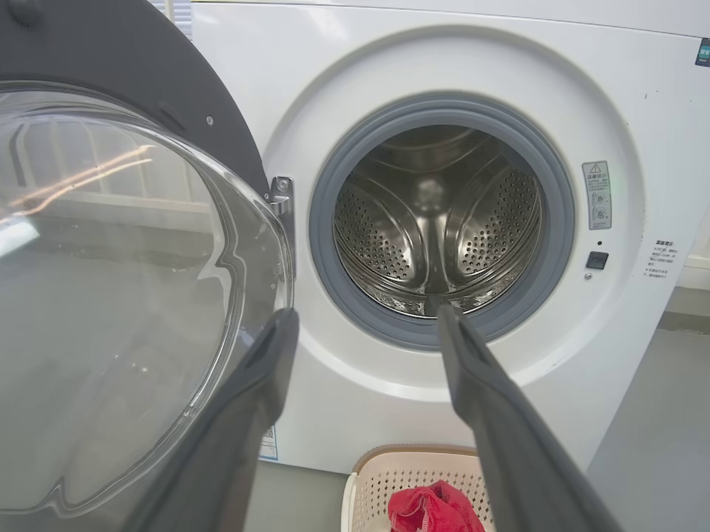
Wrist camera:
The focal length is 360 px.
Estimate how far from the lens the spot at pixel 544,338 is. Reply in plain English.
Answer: It's about 48.5 cm away.
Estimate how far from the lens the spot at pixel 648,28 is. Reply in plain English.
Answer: It's about 32.3 cm away.
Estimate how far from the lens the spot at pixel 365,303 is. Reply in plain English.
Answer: It's about 52.7 cm away.
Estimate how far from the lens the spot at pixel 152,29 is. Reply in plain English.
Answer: It's about 23.7 cm away.
